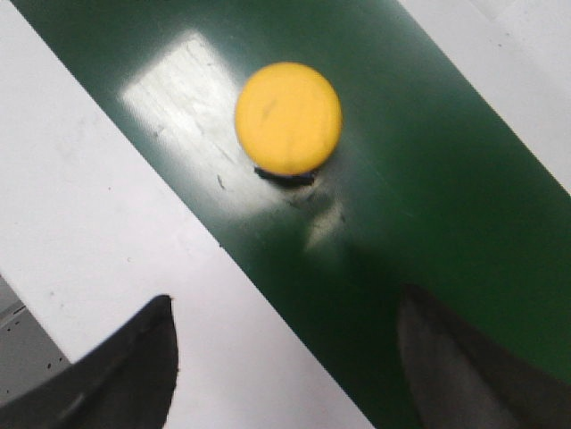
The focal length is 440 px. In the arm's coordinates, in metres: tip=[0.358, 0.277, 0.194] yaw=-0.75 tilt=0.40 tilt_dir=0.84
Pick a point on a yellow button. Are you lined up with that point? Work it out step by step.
Yellow button: at (288, 107)
Spot straight below the gripper: (293, 276)
Error right in the picture ~ 0.000 m
Error up in the picture ~ 0.069 m
Picture right, in the arm's axes = (cos(yaw), sin(yaw)) = (cos(-0.75), sin(-0.75)) = (0.732, -0.682)
Picture up, in the arm's axes = (-sin(yaw), cos(yaw)) = (0.682, 0.732)
Move = error right * picture right + error up * picture up = 0.000 * (0.732, -0.682) + 0.069 * (0.682, 0.732) = (0.047, 0.051) m
Target = tip + move = (0.358, 0.277) + (0.047, 0.051) = (0.405, 0.328) m
Distance to move = sqrt(0.047**2 + 0.051**2) = 0.069 m
Lined up (within 0.02 m)? 0.069 >= 0.02, so no
